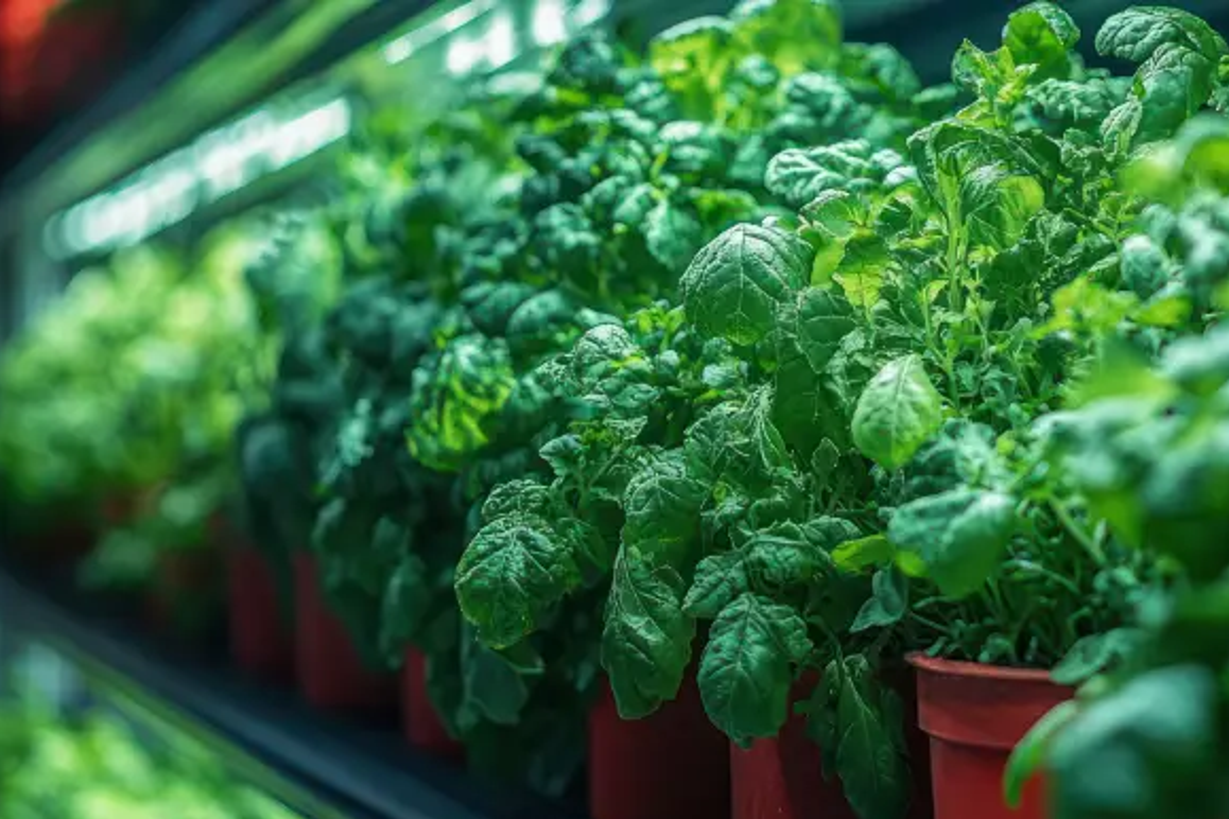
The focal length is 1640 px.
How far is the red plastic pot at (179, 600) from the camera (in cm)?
232.0
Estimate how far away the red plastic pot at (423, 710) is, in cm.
160.4
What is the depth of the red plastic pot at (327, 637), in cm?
183.3
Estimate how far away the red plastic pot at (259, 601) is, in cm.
207.2
